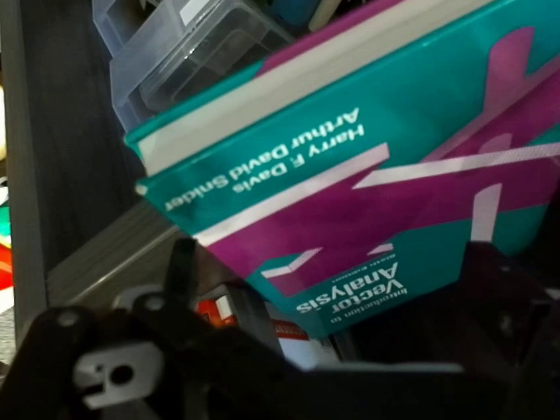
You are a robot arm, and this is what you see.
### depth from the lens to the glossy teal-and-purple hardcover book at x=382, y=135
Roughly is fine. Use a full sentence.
The glossy teal-and-purple hardcover book at x=382, y=135 appears at a camera distance of 6 inches.

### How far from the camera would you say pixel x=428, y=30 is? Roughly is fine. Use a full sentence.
The scene depth at pixel x=428, y=30 is 5 inches.

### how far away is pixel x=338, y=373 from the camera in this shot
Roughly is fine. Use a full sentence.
Pixel x=338, y=373 is at a depth of 4 inches.

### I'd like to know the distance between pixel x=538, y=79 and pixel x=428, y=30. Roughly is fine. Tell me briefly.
Straight-line distance, pixel x=538, y=79 to pixel x=428, y=30: 2 inches.

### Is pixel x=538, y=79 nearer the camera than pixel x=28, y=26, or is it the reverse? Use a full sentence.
Comparing pixel x=538, y=79 and pixel x=28, y=26, the smaller distance from the camera belongs to pixel x=538, y=79.

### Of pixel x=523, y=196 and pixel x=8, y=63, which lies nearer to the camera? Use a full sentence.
Out of pixel x=523, y=196 and pixel x=8, y=63, closest to the camera is pixel x=523, y=196.

